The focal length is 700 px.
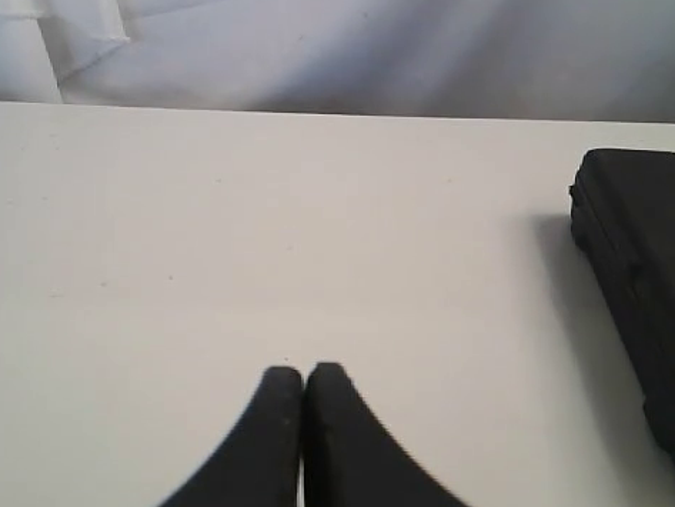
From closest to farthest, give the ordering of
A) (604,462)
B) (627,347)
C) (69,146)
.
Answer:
(604,462) < (627,347) < (69,146)

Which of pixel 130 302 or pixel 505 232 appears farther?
pixel 505 232

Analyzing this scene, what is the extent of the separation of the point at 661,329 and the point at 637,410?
0.045 m

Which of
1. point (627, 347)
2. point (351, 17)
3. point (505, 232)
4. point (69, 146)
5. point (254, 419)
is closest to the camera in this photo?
point (254, 419)

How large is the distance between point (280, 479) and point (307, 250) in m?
0.403

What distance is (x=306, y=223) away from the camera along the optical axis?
51.1cm

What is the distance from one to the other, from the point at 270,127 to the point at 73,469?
401 millimetres

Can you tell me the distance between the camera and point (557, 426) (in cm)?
35.8

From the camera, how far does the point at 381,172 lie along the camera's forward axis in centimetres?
58.3

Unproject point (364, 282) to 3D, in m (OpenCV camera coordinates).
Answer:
(0.017, 0.018, 0.453)

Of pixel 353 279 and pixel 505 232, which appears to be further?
pixel 505 232

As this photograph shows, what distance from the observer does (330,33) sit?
0.803 meters

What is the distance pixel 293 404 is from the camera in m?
0.099

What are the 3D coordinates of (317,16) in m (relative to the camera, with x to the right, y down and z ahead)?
(-0.023, -0.266, 0.793)

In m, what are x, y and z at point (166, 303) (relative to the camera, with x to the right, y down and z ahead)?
(-0.106, 0.031, 0.429)

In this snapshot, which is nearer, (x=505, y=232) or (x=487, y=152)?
(x=505, y=232)

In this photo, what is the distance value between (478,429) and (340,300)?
0.396ft

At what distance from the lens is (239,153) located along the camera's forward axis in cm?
60.6

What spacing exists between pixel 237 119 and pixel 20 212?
231 millimetres

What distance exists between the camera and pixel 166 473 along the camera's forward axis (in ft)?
1.063

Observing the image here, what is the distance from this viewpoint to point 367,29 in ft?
2.629

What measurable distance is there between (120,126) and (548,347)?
0.439 meters

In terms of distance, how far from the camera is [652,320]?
1.201 ft
